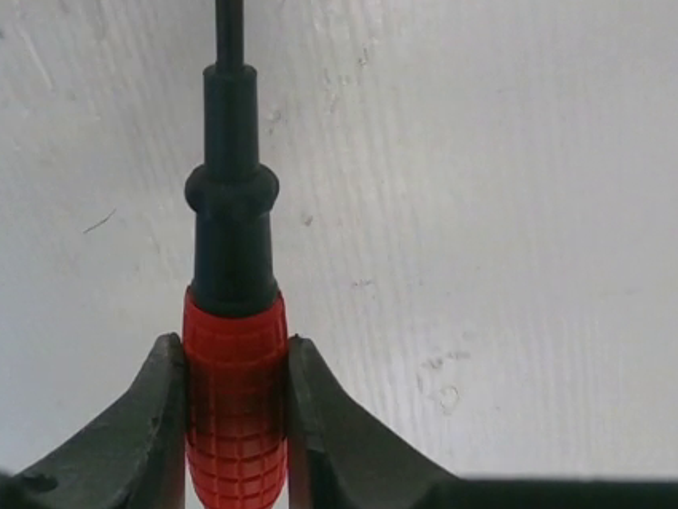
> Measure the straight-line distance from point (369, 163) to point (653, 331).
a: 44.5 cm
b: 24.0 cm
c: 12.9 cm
c
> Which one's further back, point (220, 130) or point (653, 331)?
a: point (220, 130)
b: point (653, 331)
b
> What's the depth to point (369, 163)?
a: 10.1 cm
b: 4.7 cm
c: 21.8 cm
c
